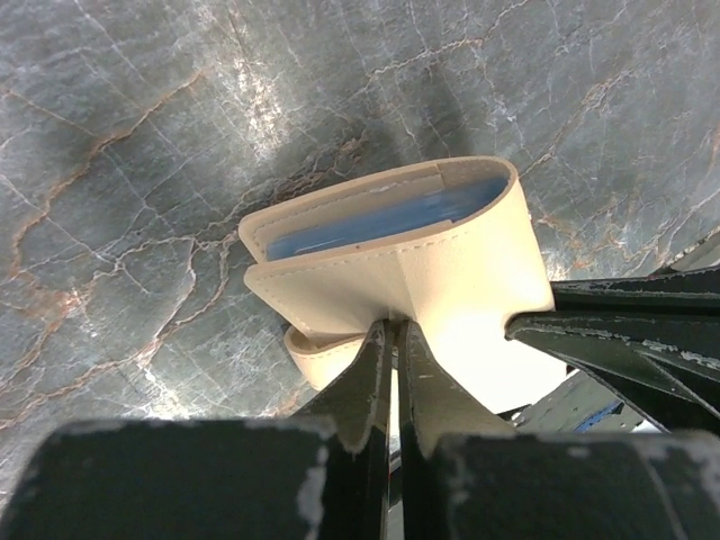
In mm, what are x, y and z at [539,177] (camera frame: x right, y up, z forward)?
(71, 37, 187)

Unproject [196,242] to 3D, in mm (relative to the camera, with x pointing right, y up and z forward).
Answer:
(-44, 7, 136)

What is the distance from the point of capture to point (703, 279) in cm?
12.1

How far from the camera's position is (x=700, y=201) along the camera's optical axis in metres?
0.256

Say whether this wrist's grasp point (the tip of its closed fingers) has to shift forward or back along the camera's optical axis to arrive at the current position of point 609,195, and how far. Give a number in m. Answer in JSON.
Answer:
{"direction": "forward", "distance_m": 0.064}

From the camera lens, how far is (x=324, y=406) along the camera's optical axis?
0.085 meters

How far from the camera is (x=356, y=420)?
0.253 ft

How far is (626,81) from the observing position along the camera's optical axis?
7.31 inches

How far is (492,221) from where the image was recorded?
11.1cm

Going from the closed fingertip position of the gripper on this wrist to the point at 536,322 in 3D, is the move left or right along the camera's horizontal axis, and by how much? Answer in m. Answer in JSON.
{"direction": "right", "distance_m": 0.041}

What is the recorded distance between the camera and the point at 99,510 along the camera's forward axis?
32mm

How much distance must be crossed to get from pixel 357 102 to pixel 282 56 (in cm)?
2.4

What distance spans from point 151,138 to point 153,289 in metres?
0.040

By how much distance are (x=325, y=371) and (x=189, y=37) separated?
0.324 feet

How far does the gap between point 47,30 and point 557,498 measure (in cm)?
12.2

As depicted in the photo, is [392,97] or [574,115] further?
[574,115]

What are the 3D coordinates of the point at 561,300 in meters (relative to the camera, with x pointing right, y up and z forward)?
(0.060, -0.009, 0.141)

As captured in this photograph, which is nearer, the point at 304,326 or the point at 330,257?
the point at 330,257

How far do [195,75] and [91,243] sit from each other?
48mm

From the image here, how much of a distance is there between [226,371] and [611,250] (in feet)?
0.619

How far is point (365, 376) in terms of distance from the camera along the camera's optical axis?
99 millimetres

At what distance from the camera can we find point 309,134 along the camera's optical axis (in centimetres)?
13.6

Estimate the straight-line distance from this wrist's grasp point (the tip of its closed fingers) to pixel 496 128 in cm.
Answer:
7.9

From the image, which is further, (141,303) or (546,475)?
(141,303)

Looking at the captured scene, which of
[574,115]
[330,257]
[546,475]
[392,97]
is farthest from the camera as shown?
[574,115]

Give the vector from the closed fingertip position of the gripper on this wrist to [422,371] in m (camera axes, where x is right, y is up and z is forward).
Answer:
(0.002, -0.002, -0.048)

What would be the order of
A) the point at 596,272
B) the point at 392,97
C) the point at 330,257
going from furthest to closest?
the point at 596,272, the point at 392,97, the point at 330,257
